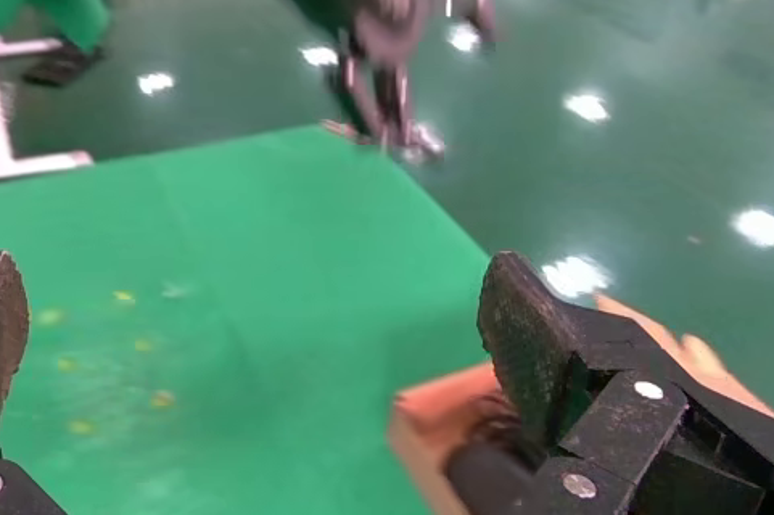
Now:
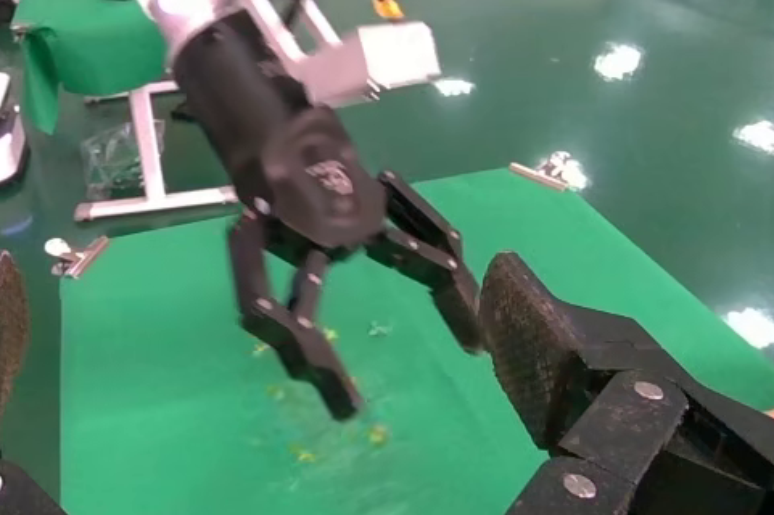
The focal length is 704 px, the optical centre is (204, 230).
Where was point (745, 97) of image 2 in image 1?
[562, 65]
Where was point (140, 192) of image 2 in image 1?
out of view
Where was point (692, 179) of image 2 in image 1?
[515, 141]
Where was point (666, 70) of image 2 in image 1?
[497, 39]
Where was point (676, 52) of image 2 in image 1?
[506, 22]
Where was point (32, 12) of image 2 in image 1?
out of view
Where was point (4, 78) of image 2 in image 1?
out of view
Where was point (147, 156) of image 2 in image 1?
out of view
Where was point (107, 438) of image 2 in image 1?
out of view
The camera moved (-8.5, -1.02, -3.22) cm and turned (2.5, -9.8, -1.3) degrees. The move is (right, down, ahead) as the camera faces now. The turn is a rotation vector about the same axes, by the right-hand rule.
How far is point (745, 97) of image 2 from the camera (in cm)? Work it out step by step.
In image 1: (562, 65)
Lens distortion: too large to triangulate
Depth by eye ~ 232.8 cm
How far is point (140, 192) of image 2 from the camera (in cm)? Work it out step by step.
In image 1: out of view, so can't triangulate
Depth by eye ~ 243.9 cm
